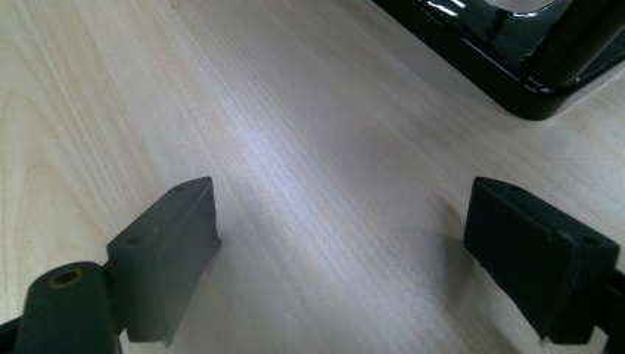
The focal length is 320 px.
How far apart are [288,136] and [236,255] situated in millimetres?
48

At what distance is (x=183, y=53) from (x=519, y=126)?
146 millimetres

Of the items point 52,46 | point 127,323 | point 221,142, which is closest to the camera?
point 127,323

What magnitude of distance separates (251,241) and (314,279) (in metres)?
0.024

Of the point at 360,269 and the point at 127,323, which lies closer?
the point at 127,323

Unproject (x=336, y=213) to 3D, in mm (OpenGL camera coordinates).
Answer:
(8, -12, -108)

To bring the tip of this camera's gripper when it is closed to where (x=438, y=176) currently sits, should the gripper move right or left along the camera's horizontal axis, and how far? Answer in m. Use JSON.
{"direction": "right", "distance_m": 0.036}

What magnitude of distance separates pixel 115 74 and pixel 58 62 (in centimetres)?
3.0

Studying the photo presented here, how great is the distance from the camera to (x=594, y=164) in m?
0.115

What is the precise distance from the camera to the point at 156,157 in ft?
0.392

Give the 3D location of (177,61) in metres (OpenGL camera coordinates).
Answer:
(-0.061, 0.052, -0.144)

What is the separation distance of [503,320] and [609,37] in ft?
0.305

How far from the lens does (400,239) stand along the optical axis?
0.103 meters

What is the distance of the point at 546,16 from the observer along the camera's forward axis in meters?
0.131

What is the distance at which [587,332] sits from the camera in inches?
2.49

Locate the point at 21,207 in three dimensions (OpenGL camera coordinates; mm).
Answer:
(-100, -11, -110)

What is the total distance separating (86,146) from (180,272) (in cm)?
8.7

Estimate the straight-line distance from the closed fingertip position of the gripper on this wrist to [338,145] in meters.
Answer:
0.020

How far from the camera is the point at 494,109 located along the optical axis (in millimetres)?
127

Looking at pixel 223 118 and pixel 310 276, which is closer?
pixel 310 276

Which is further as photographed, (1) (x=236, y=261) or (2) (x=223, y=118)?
(2) (x=223, y=118)

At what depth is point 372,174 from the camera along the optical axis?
0.376 feet

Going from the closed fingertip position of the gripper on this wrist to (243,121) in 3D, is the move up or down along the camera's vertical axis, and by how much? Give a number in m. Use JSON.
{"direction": "up", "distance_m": 0.028}

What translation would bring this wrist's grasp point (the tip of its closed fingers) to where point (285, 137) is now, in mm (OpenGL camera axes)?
(-19, 21, -10)

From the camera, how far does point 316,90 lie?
134 millimetres

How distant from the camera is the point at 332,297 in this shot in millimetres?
95

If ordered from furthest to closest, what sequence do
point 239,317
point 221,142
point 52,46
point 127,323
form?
point 52,46
point 221,142
point 239,317
point 127,323
